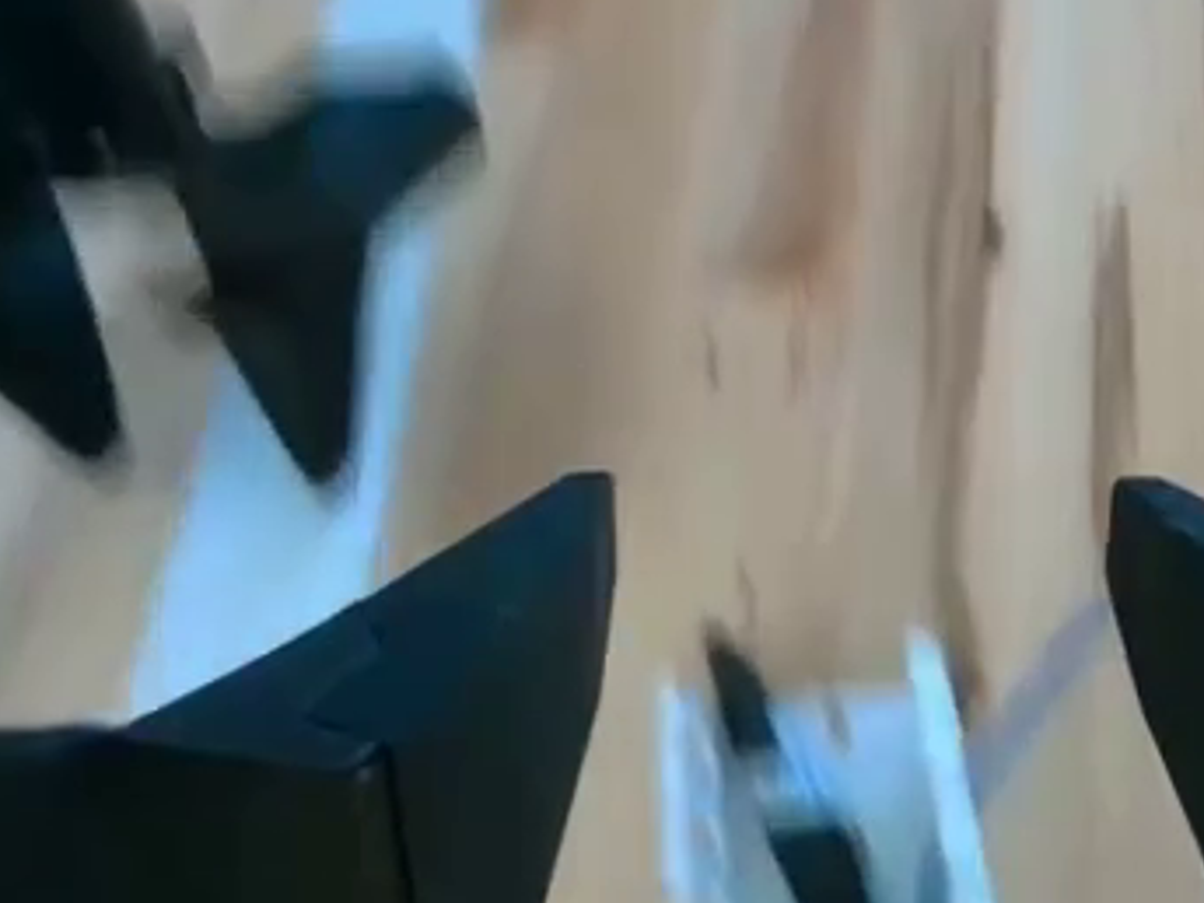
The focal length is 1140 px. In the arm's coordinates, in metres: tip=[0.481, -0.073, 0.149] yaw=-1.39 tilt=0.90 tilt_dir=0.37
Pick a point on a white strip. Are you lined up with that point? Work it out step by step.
White strip: pixel (274, 554)
Where the gripper would land, going straight down: (975, 783)
Gap right in the image: about -0.168 m
Gap up in the image: about 0.060 m
Image right, in the arm's axes = (cos(yaw), sin(yaw)) = (cos(-1.39), sin(-1.39)) = (0.180, -0.984)
Image up, in the arm's axes = (-sin(yaw), cos(yaw)) = (0.984, 0.180)
Move = gap right * image right + gap up * image up = -0.168 * (0.180, -0.984) + 0.060 * (0.984, 0.180) = (0.029, 0.176) m
Goal = tip + move = (0.481, -0.073) + (0.029, 0.176) = (0.510, 0.103) m
Length of the move = sqrt(0.029^2 + 0.176^2) = 0.178 m
Lined up (within 0.02 m)? 0.178 >= 0.02, so no
